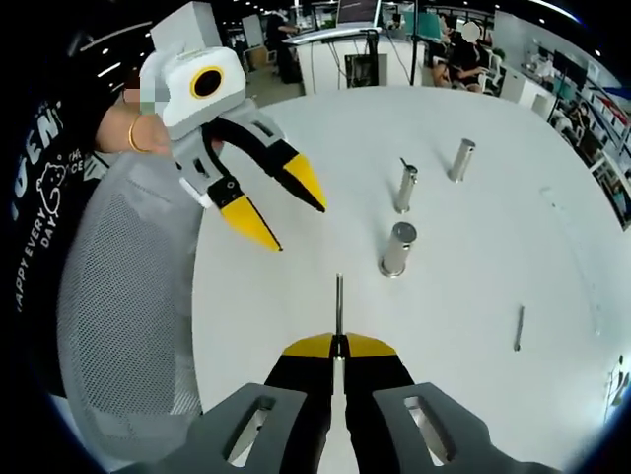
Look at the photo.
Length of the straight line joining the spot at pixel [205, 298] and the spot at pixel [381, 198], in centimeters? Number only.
23.9
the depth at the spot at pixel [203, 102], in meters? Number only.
0.111
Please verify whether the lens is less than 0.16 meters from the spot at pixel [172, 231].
no
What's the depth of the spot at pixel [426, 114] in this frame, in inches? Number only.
13.8
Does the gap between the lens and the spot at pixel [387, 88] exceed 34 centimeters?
yes
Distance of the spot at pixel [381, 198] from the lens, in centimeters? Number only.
24.4
